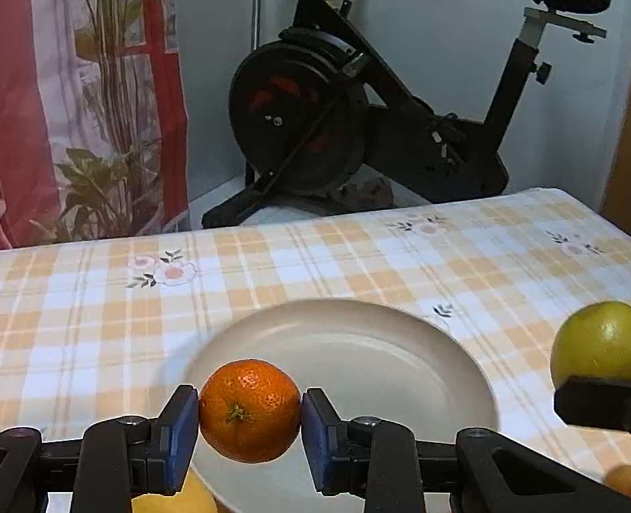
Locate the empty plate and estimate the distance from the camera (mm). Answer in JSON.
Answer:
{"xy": [426, 356], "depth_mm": 349}

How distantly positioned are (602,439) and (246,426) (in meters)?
0.281

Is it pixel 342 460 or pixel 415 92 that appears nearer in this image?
pixel 342 460

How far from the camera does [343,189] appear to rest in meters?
1.577

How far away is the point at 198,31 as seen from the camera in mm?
1427

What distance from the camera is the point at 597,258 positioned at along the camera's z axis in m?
0.500

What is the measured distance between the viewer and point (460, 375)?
12.78 inches

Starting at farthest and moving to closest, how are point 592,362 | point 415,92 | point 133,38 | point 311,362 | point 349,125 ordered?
point 415,92, point 349,125, point 133,38, point 311,362, point 592,362

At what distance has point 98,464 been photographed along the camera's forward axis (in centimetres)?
7.8

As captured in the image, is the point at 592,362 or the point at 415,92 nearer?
the point at 592,362

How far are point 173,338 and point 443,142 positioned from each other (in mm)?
865

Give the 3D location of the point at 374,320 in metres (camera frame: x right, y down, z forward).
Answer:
(0.044, 0.046, 0.368)

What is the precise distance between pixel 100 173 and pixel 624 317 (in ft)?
2.818

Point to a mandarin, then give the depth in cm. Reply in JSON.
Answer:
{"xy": [249, 410], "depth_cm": 14.5}

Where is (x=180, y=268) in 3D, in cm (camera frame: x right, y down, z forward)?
(-12.2, 1.1, 44.7)

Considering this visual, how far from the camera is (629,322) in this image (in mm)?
165

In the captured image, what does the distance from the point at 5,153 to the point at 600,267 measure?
79.1cm

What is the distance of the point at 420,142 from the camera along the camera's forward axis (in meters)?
1.291

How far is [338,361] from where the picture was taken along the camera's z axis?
347 millimetres
